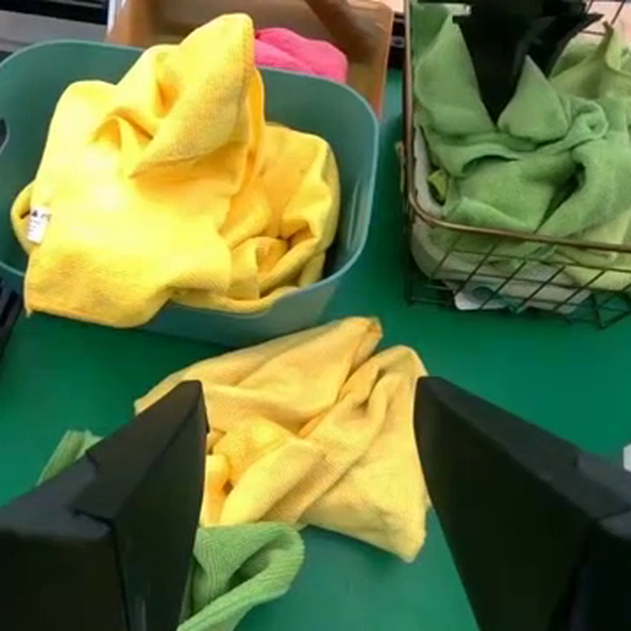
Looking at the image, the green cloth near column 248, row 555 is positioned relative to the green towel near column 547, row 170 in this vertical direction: down.
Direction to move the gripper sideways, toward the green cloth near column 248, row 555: left.
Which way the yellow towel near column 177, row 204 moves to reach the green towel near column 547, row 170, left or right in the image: right.
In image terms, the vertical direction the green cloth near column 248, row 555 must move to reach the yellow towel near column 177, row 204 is up.
